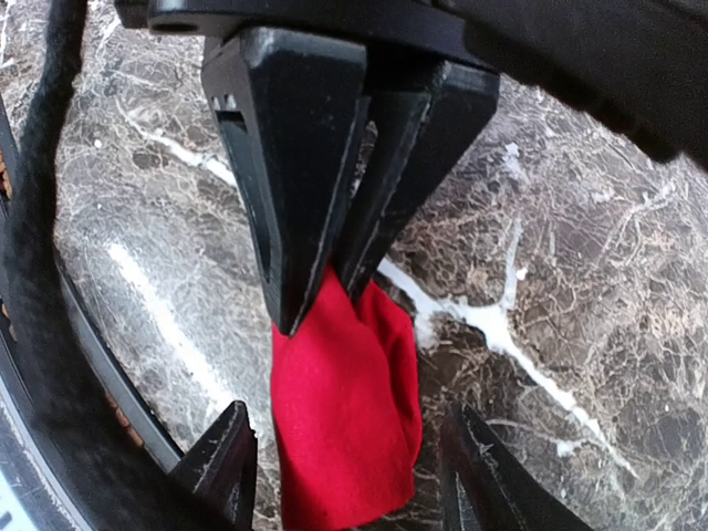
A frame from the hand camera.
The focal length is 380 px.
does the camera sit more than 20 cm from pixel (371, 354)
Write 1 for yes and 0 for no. 0
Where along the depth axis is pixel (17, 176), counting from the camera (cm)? Depth: 14.1 cm.
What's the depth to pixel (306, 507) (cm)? I'd estimate 7.7 cm.
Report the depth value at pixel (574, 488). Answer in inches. It's 4.4 in away.
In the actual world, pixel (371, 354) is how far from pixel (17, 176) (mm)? Close to 192 mm.
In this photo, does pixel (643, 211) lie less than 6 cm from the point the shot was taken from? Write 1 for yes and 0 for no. 0
